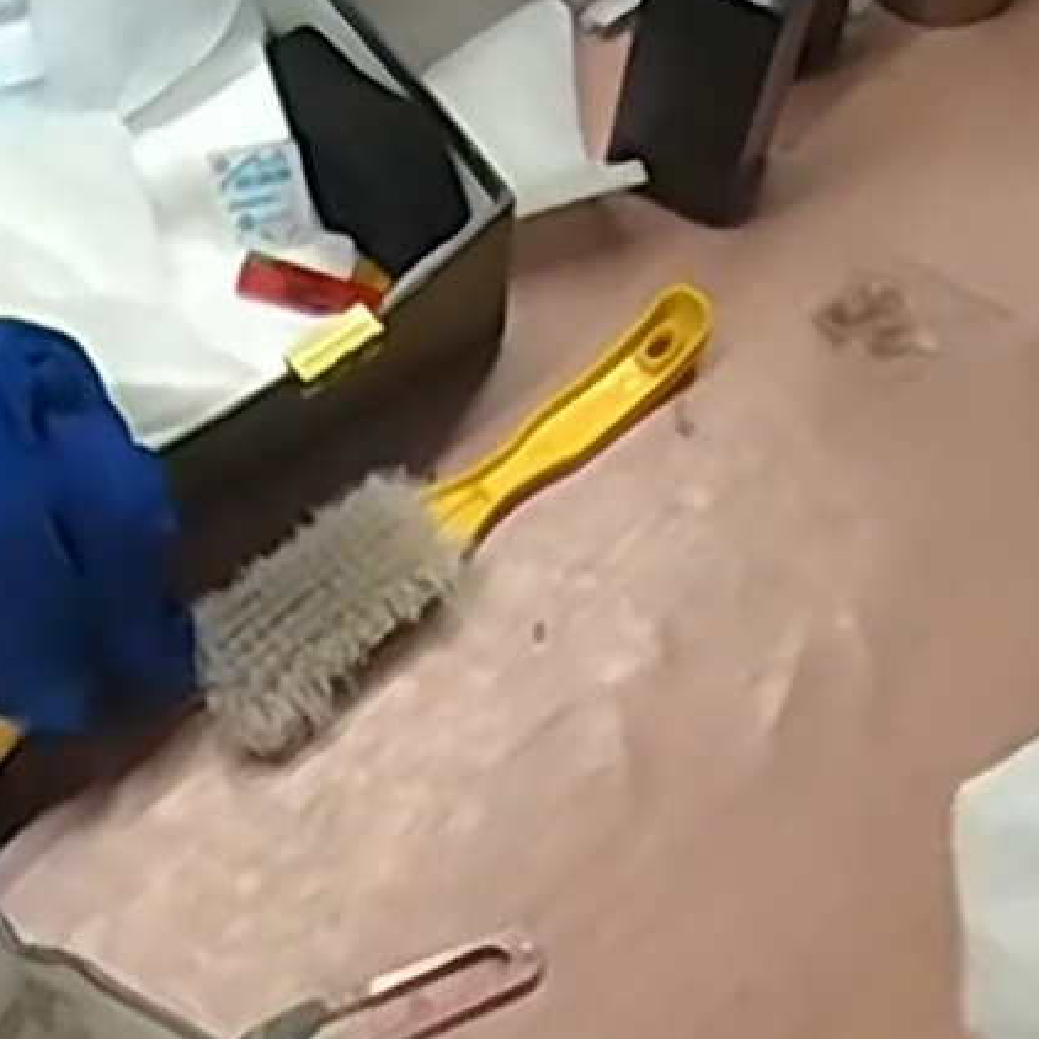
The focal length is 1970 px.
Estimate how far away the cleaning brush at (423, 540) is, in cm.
71.1
